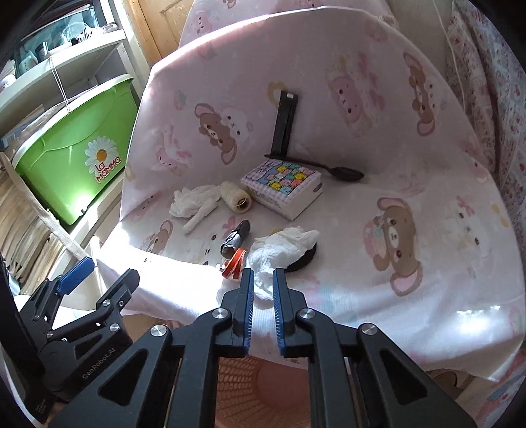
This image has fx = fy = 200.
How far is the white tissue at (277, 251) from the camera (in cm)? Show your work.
Actual span ≈ 3.3 cm
Edges: (260, 237), (292, 263)
Span in pixels = √((292 - 260)² + (263 - 237)²) = 41 px
Depth = focal length × actual span / span in pixels = 200 × 3.3 / 41 = 16.1 cm
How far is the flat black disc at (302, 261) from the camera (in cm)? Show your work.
Actual span ≈ 2.8 cm
Edges: (289, 272), (316, 250)
Span in pixels = √((316 - 289)² + (272 - 250)²) = 35 px
Depth = focal length × actual span / span in pixels = 200 × 2.8 / 35 = 16.0 cm
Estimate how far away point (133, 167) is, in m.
0.27
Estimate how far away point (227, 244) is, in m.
0.15
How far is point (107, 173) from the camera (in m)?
0.44
